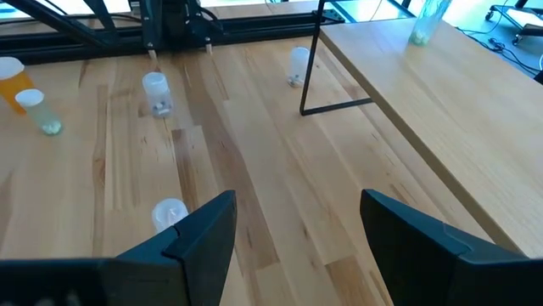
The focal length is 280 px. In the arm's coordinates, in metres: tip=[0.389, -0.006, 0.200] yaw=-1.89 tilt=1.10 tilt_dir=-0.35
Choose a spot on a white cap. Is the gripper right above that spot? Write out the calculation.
White cap: pixel (29, 98)
Where the gripper would land: below the picture
Gap right in the picture ≈ -0.316 m
Gap up in the picture ≈ 0.223 m
Picture right, in the arm's axes = (cos(yaw), sin(yaw)) = (cos(-1.89), sin(-1.89)) = (-0.314, -0.949)
Picture up, in the arm's axes = (-sin(yaw), cos(yaw)) = (0.949, -0.314)
Move = gap right · picture right + gap up · picture up = -0.316 · (-0.314, -0.949) + 0.223 · (0.949, -0.314) = (0.311, 0.230) m
Target = tip + move = (0.389, -0.006) + (0.311, 0.230) = (0.700, 0.224) m
Distance to move = √(0.311² + 0.230²) = 0.387 m
Lined up (within 0.02 m)? 0.387 ≥ 0.02, so no
